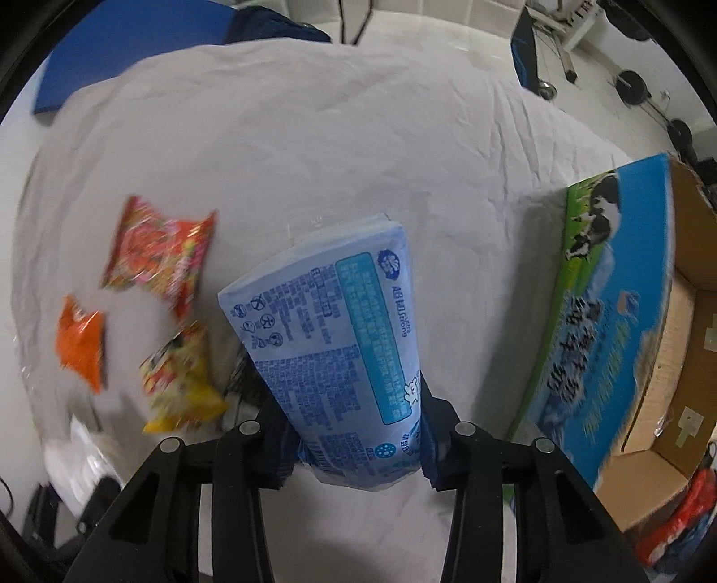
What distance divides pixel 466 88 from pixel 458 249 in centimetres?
14.1

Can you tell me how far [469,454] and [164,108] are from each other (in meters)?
0.334

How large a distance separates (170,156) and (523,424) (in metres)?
0.362

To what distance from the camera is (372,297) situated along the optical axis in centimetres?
7.4

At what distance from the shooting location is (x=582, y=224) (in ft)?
0.475

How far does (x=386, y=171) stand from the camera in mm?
172

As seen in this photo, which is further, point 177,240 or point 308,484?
point 308,484

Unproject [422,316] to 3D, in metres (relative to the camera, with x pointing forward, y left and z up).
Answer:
(0.179, -0.043, -0.009)

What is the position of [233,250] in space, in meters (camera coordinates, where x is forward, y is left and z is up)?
(0.179, 0.087, 0.036)

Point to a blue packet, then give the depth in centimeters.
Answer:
[332, 341], 7.6 centimeters

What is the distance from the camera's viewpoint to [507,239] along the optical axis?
17.1cm

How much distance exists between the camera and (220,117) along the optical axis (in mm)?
170

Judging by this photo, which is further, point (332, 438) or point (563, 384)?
point (563, 384)

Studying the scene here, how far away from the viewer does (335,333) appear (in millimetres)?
75

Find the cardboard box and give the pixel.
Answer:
(672,341)

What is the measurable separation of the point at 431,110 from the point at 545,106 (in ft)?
0.400

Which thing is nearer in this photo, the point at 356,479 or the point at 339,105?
the point at 356,479

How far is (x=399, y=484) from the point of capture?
188 millimetres

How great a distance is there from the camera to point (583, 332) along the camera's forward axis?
13.4cm
